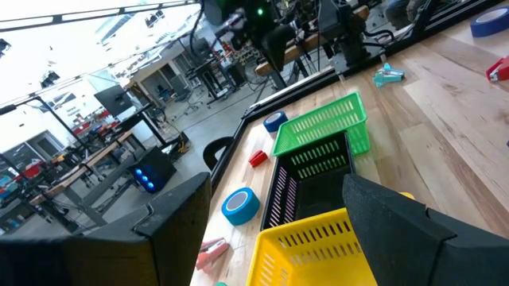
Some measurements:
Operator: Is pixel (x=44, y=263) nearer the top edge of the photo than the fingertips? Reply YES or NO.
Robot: NO.
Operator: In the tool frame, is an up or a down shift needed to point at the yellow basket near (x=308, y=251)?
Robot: Move down.
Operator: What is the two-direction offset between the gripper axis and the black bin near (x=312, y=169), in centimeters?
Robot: Aligning the claw with the black bin near (x=312, y=169) in the end effector's frame takes 8 cm right and 12 cm down.
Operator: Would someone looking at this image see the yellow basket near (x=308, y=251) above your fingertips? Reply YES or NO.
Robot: NO.
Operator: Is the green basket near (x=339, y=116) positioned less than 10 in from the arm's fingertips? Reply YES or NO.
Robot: NO
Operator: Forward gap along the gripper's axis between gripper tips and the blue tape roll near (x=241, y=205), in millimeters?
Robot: 255 mm forward.
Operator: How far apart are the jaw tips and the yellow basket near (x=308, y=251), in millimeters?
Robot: Around 190 mm, I'd say.
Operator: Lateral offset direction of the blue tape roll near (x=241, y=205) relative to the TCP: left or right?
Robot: I'd say left.
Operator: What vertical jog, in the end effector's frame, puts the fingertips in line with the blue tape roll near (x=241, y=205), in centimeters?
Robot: Go 17 cm down.
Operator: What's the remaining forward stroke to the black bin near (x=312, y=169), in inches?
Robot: It's 11 in.
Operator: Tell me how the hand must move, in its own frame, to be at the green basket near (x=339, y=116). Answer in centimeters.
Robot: Go 14 cm right, 5 cm down and 35 cm forward.
